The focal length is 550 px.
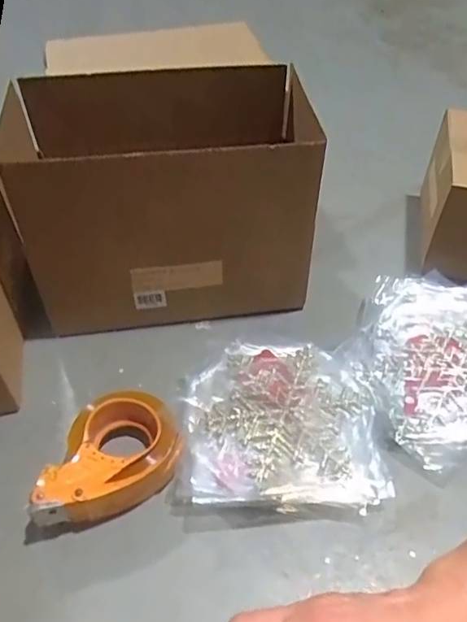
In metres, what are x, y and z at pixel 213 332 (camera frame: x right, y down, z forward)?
(-0.027, 0.030, 0.748)

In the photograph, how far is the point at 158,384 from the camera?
71.1 centimetres

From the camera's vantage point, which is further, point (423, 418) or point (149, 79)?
point (149, 79)

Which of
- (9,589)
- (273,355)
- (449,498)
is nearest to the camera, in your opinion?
(9,589)

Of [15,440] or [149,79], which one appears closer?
[15,440]

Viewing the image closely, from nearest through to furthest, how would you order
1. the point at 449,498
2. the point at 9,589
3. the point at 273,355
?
the point at 9,589, the point at 449,498, the point at 273,355

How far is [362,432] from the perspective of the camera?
0.611 meters

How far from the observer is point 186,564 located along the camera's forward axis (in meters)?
0.547

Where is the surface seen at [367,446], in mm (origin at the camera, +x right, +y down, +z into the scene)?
(148, 151, 605)

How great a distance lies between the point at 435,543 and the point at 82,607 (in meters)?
0.356

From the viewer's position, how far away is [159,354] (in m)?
0.733

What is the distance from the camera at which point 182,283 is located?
27.91 inches

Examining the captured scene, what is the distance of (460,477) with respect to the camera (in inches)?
24.08

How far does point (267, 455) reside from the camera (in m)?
0.582

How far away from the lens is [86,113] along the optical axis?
0.744 m

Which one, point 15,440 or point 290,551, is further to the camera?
point 15,440

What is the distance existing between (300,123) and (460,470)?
455 millimetres

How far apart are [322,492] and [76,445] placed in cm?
25.8

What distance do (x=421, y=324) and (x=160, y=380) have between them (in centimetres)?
34.4

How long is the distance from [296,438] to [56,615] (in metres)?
0.286

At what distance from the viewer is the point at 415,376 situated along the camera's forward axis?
2.186 feet

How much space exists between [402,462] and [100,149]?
566mm

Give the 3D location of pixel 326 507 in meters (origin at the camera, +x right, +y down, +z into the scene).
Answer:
(0.100, 0.211, 0.584)
